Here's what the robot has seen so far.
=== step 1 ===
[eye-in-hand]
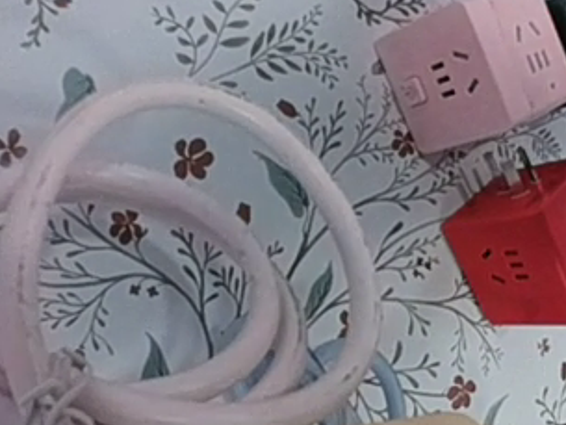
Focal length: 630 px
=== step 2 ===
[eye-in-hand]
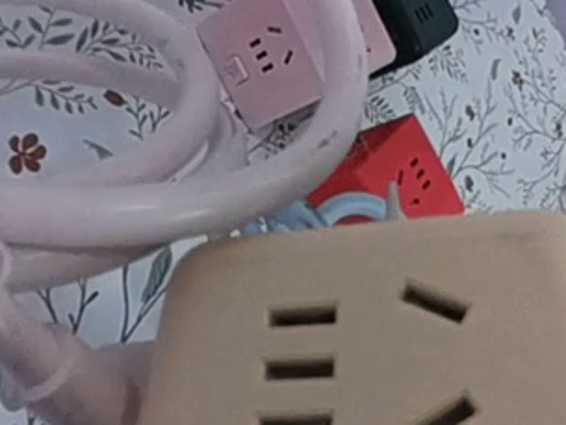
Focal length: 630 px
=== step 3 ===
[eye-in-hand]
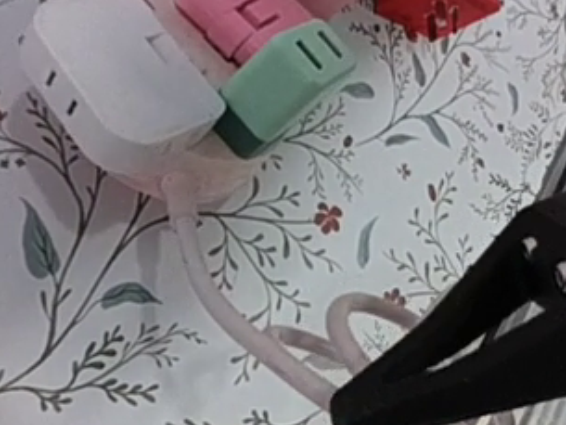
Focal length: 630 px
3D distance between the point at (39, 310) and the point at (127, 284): 4.0cm.
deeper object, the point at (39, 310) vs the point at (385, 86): The point at (385, 86).
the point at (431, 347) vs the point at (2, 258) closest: The point at (431, 347).
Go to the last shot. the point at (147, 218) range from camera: 27.3cm.
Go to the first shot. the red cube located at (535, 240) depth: 25.2cm.
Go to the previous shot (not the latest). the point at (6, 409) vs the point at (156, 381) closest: The point at (156, 381).
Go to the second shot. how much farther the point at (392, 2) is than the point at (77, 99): 6.1cm.
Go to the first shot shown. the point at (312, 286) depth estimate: 25.5cm.
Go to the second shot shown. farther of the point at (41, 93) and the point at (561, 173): The point at (561, 173).
